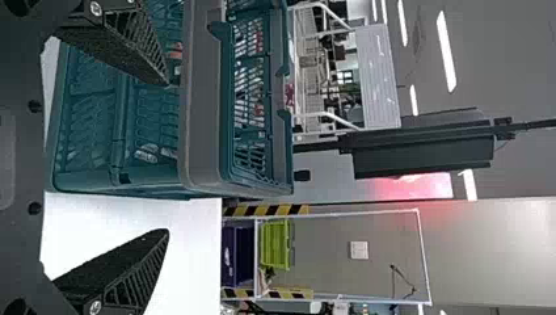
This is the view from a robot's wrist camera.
The depth of point [451, 218] is 202cm.
Along the camera's viewing axis, point [324, 278] is 214cm out.
Measured from the camera, the closer of point [438, 292] and point [430, 146] is point [430, 146].
The camera depth at point [527, 127] is 135cm.
Between point [324, 278] and point [81, 116], the distance is 211cm.
